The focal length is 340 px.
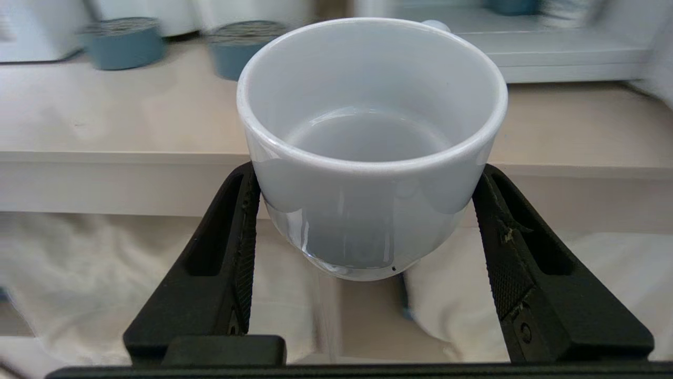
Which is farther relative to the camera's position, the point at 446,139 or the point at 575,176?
the point at 575,176

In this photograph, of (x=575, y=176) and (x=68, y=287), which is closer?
(x=575, y=176)

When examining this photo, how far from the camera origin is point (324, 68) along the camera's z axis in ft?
0.42

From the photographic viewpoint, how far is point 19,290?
0.70 metres

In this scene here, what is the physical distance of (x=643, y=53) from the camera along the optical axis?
1.300 feet

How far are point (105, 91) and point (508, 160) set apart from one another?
521mm

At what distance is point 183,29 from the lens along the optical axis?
61.2 centimetres

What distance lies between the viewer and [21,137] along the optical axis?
384 millimetres

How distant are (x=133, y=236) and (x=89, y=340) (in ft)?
0.88

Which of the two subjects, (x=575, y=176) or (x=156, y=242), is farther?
(x=156, y=242)

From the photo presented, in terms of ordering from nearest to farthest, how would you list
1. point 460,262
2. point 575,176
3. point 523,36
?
point 575,176
point 523,36
point 460,262

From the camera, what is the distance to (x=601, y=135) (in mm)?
355

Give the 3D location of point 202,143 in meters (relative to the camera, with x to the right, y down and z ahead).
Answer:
(-0.145, -0.048, 0.362)

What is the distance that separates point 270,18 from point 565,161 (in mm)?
461

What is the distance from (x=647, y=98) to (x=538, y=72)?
134 mm

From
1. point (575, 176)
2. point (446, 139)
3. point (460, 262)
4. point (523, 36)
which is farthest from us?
point (460, 262)

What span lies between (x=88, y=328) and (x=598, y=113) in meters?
0.96

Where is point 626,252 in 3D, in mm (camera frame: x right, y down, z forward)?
(453, 99, 532)

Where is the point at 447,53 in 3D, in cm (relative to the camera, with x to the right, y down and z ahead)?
(3.7, -4.6, 11.6)

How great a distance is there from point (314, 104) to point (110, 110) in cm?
40.7

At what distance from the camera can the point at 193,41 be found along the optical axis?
623 millimetres

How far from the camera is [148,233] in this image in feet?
2.14

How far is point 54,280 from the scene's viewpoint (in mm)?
704
